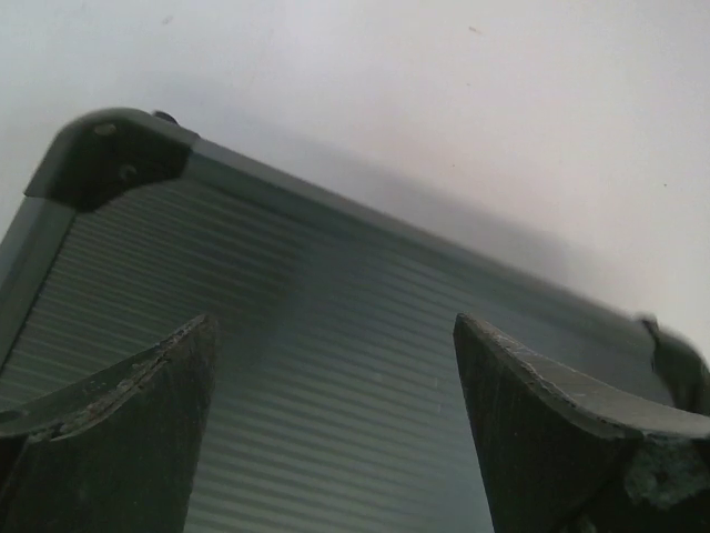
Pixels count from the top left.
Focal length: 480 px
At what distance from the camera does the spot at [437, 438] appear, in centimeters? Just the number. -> 23.9
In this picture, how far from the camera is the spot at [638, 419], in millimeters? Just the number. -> 69
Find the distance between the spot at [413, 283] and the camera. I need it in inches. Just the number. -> 9.6
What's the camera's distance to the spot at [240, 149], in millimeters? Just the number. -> 294
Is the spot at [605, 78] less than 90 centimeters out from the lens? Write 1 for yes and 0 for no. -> 1
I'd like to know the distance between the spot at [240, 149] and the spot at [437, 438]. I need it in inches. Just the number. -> 8.0
